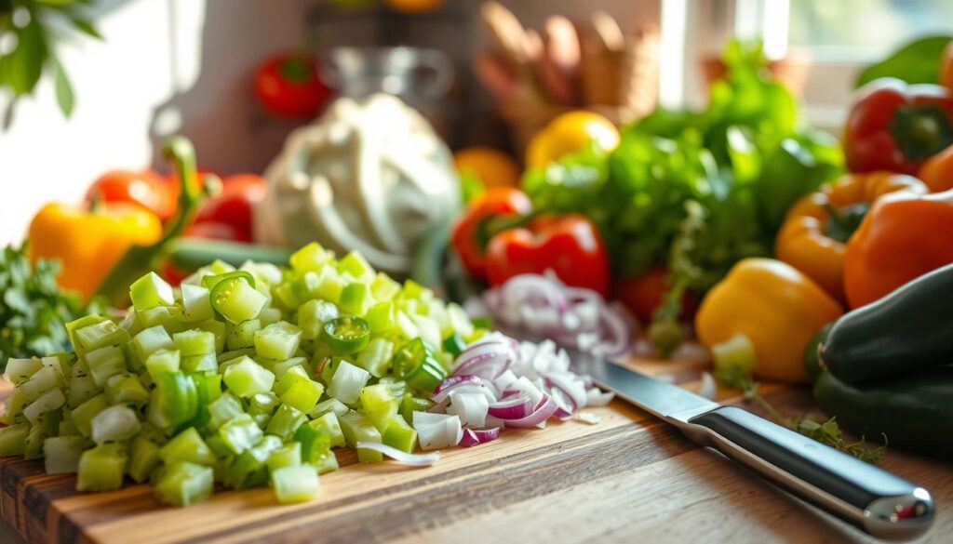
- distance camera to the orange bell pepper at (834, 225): 89.4 centimeters
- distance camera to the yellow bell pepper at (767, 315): 85.5 centimeters
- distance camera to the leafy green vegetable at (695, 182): 95.8 centimeters
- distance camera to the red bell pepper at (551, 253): 98.0 centimeters
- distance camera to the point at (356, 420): 73.0 centimeters
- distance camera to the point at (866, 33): 125.4 centimeters
